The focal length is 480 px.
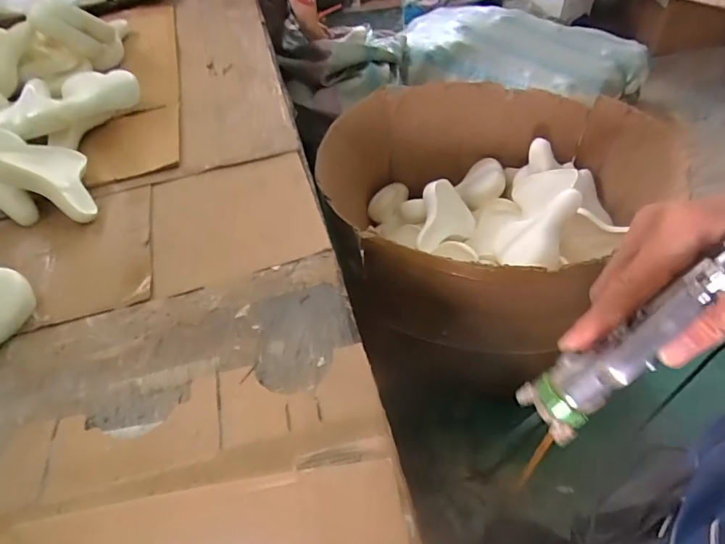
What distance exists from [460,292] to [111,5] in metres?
1.741

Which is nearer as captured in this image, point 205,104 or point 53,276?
point 53,276

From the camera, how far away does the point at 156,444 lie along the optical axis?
2.255 ft

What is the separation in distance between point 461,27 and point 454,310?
1889 millimetres

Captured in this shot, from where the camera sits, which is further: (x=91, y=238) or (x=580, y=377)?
(x=91, y=238)

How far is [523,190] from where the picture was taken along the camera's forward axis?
1440mm

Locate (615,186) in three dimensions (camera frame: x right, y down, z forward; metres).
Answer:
(0.822, -0.279, 1.544)

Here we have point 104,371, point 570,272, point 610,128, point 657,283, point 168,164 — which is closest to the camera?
point 657,283

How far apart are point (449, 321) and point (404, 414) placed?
483 mm

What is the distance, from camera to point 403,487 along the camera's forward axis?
0.624 metres

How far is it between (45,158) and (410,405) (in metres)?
1.207

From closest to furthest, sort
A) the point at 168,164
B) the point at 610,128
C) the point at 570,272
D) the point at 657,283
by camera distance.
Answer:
the point at 657,283, the point at 570,272, the point at 168,164, the point at 610,128

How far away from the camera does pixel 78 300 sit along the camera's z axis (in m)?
0.934

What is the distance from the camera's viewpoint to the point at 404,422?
58.90 inches

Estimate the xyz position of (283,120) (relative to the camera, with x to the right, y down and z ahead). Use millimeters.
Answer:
(-214, -407, 1281)

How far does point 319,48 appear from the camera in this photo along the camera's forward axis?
2140mm

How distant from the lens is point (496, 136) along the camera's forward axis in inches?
60.64

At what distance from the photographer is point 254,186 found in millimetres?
1135

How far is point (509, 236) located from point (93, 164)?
1.103 metres

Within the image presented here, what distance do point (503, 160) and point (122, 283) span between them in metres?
1.282

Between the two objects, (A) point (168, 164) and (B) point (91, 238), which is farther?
(A) point (168, 164)

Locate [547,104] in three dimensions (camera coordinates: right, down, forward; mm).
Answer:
(541, -490, 1394)

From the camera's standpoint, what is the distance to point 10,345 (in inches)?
34.32
